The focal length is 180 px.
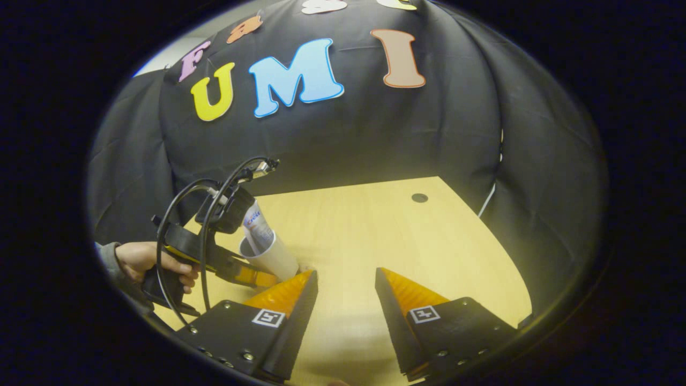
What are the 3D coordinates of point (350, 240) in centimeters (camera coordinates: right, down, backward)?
(1.7, 12.2, -41.5)

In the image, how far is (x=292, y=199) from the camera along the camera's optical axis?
64.2cm

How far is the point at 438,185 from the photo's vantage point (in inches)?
23.01

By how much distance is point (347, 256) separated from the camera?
0.37m

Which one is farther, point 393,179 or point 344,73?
point 393,179

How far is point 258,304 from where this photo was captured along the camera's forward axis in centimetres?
8.1

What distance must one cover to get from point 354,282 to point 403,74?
2.219 ft

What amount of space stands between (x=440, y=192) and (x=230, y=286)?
714 millimetres

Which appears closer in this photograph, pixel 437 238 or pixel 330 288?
pixel 330 288

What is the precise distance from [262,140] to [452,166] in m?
0.75

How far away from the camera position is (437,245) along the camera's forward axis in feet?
1.15

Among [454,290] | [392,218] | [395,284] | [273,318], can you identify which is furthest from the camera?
[392,218]

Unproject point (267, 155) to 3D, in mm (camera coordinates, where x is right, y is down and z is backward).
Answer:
(-303, -192, -619)

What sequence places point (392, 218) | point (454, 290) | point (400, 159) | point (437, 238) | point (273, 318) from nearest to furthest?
point (273, 318) < point (454, 290) < point (437, 238) < point (392, 218) < point (400, 159)

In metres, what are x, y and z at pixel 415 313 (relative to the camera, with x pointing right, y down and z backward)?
(0.039, 0.071, -0.067)

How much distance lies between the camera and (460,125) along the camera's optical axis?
46.6cm

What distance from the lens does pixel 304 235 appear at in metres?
0.45

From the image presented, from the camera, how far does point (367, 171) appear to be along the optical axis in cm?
63.1

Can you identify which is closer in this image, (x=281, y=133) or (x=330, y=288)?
(x=330, y=288)

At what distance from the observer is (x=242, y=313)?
61mm

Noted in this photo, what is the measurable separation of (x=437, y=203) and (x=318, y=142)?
463 millimetres

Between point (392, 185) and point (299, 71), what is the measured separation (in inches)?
23.10

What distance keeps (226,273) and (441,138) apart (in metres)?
0.73
